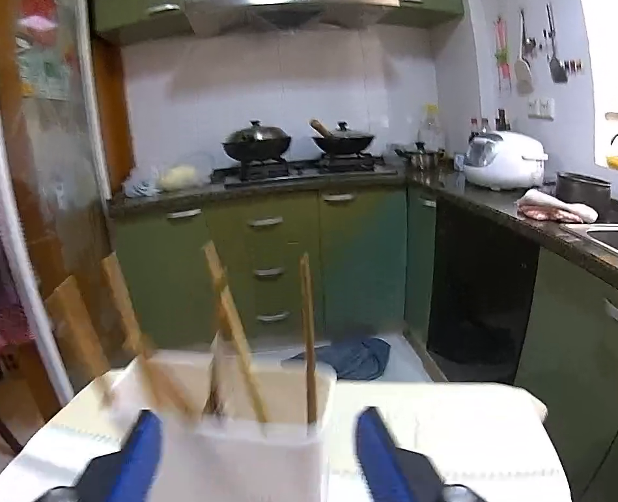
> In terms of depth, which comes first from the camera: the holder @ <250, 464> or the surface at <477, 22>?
holder @ <250, 464>
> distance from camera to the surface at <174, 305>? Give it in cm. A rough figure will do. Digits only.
172
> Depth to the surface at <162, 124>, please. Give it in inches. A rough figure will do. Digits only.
78
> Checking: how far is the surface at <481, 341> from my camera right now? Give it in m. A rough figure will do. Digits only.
1.20
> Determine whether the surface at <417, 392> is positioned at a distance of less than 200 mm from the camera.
no
